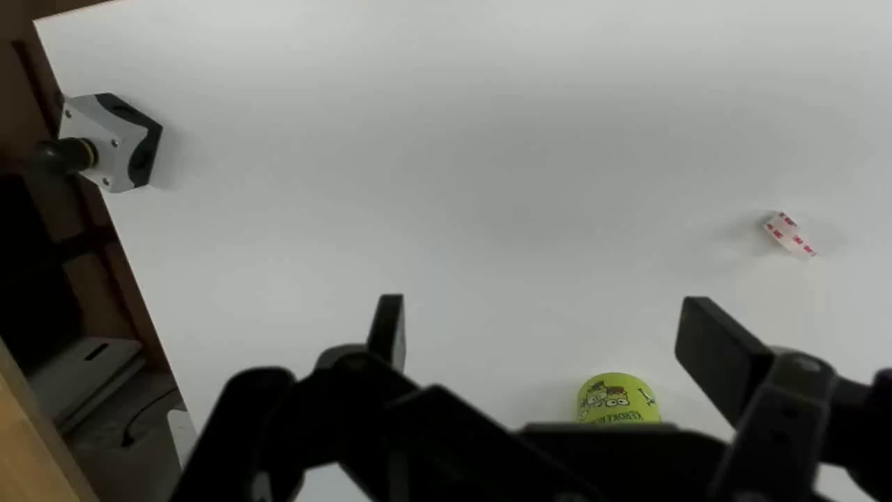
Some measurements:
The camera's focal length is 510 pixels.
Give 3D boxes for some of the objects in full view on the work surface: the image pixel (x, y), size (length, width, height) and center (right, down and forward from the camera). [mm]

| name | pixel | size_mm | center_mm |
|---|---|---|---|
| red and white wrapper | [781, 227] | [40, 18, 45] | [289, -16, 433] |
| grey and black device | [102, 139] | [85, 83, 89] | [-372, -116, 552] |

